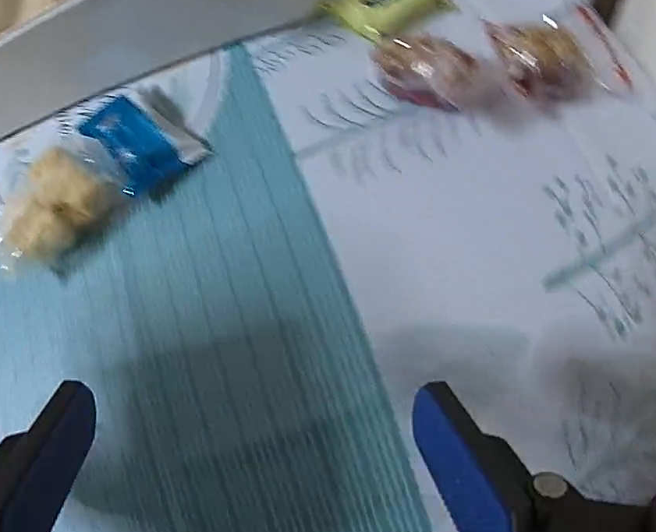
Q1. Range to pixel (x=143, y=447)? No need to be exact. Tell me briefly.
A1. Approximately 0.22 m.

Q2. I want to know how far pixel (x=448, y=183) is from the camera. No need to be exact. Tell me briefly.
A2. Roughly 0.23 m from the viewpoint.

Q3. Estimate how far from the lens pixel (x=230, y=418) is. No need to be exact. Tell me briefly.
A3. 0.22 m from the camera.

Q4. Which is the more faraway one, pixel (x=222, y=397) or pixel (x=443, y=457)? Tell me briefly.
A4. Pixel (x=222, y=397) is further away.

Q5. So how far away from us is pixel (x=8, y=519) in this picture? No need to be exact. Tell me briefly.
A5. Looks like 0.06 m.

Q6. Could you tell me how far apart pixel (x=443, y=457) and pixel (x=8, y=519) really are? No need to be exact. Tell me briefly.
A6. That's roughly 0.09 m.

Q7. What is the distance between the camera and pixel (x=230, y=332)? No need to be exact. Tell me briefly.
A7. 0.23 m from the camera.

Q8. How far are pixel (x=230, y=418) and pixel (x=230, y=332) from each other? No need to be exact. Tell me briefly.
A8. About 0.04 m.

